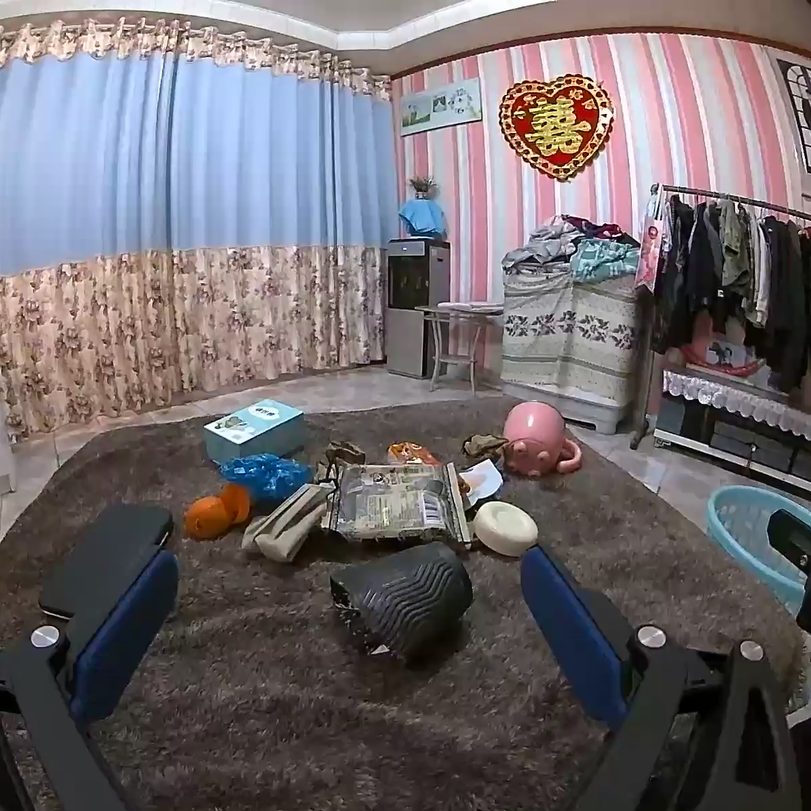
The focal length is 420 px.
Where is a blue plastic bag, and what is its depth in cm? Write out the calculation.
Pixel: (269, 476)
Opposite edges: (222, 476), (311, 479)
Size in pixels = sqrt((311 - 222)^2 + (479 - 476)^2) = 89 px
Physical size: about 8.8 cm
Depth = focal length * physical size / size in pixels = 420 * 8.8 / 89 = 41.5 cm
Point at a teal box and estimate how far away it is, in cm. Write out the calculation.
Pixel: (265, 427)
Opposite edges: (204, 435), (304, 424)
Size in pixels = sqrt((304 - 204)^2 + (435 - 424)^2) = 101 px
Physical size: about 12.4 cm
Depth = focal length * physical size / size in pixels = 420 * 12.4 / 101 = 51.6 cm
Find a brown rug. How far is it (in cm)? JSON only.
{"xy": [254, 736], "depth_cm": 18.1}
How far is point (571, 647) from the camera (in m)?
0.08
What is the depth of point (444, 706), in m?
0.20
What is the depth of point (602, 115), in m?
1.65
